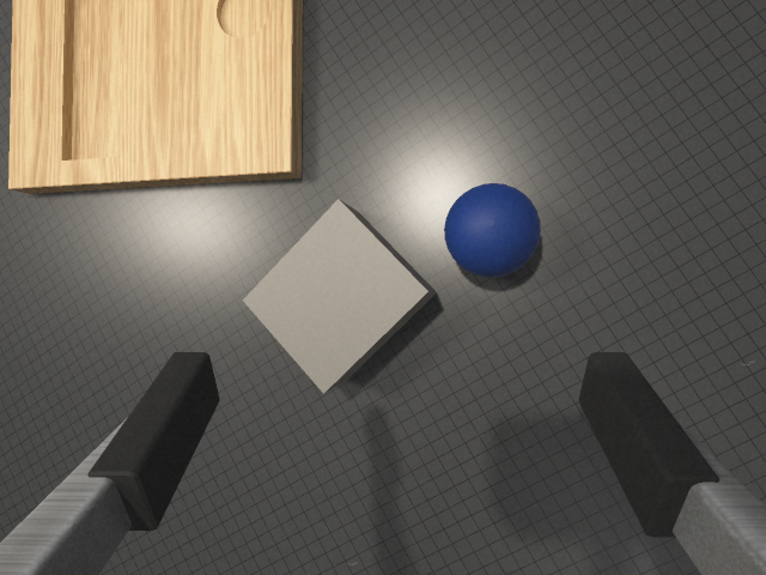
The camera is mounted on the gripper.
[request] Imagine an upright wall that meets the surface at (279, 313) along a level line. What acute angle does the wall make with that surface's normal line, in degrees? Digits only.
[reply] 0
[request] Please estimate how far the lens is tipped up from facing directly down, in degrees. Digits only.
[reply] 13
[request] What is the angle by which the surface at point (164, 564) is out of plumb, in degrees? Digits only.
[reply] 90
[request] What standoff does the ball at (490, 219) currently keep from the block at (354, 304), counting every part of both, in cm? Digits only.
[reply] 2
